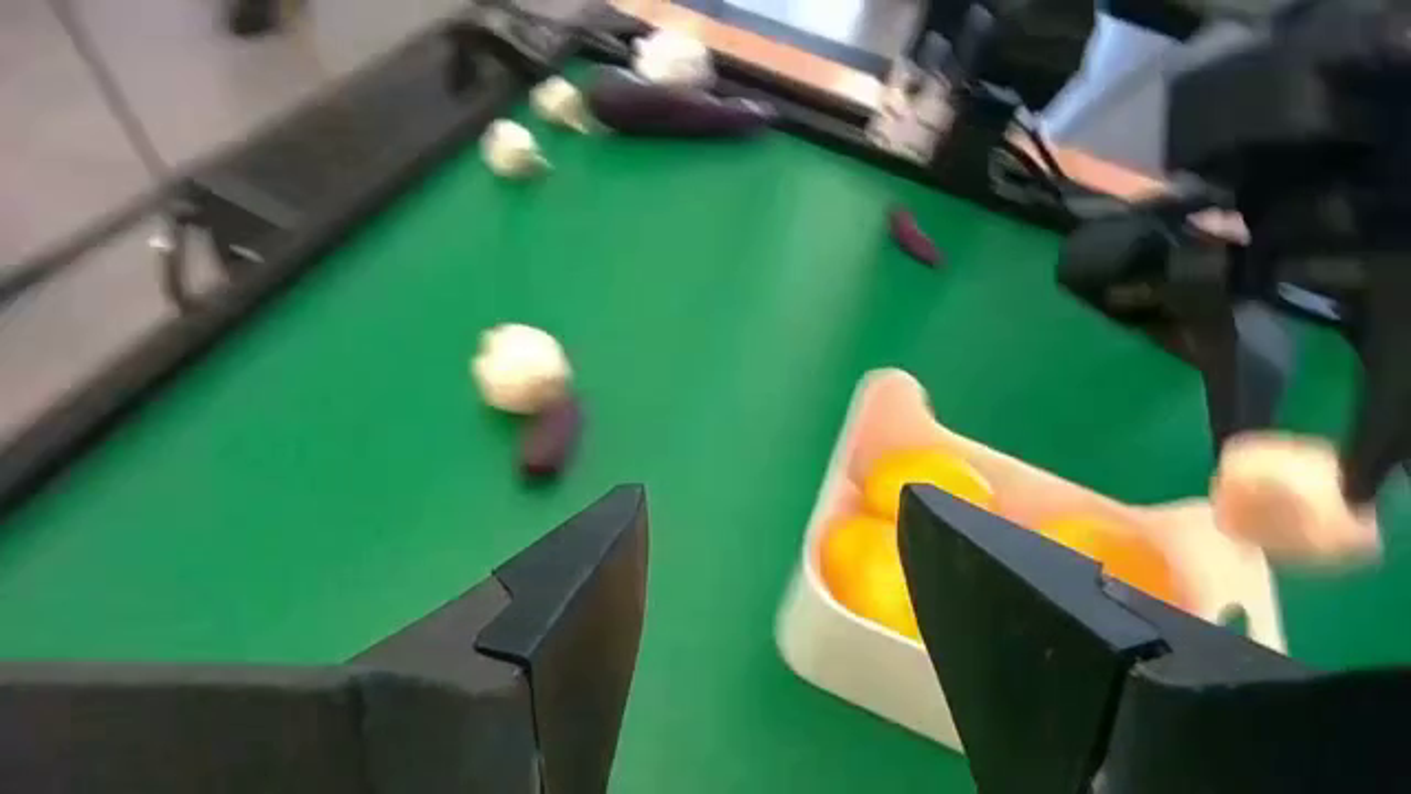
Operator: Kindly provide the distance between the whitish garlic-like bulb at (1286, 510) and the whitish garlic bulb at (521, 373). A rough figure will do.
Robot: approximately 31 centimeters
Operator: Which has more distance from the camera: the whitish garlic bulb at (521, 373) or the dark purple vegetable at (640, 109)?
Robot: the dark purple vegetable
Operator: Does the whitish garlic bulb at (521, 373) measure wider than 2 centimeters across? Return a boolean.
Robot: true
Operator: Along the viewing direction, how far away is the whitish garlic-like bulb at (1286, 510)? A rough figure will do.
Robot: approximately 21 centimeters
